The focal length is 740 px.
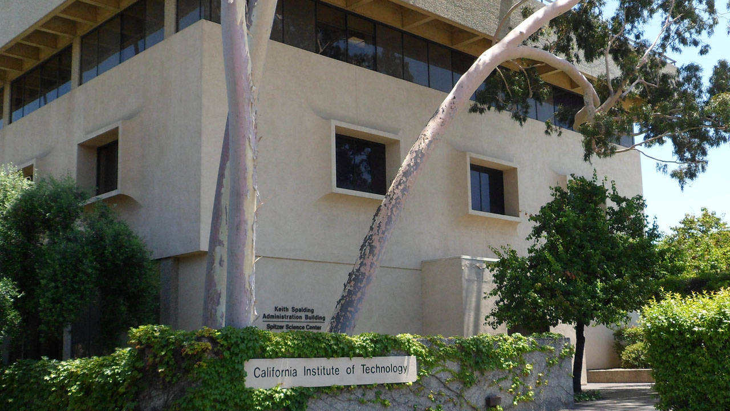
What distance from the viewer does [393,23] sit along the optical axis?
21.1 metres

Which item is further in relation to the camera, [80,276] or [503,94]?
[503,94]

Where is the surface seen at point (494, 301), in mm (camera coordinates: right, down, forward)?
(3460, 2559, 19938)

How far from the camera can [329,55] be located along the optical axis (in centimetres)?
1970

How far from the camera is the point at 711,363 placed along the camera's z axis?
12.1 m

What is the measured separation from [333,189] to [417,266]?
3.57 meters

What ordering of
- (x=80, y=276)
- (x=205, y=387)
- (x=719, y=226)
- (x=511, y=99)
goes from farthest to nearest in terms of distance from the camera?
(x=719, y=226), (x=511, y=99), (x=80, y=276), (x=205, y=387)

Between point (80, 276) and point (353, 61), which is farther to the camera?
point (353, 61)

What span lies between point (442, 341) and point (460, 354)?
469 millimetres

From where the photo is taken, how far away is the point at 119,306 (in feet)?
52.7

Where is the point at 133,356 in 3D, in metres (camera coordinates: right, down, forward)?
(-3.30, 2.15, 10.59)

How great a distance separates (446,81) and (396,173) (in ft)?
13.6

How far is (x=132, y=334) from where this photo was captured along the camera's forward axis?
10523 millimetres

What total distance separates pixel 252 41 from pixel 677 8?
13.5 meters

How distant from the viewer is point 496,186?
2331cm

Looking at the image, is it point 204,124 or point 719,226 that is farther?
point 719,226

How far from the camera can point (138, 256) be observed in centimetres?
1614

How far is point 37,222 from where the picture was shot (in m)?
15.9

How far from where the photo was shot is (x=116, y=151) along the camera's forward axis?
64.4ft

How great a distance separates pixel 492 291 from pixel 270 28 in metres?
9.01

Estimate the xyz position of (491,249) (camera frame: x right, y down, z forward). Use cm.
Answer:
(325, 112, 1912)

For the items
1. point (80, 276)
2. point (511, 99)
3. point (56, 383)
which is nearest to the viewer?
point (56, 383)

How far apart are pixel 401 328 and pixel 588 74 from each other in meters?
11.8
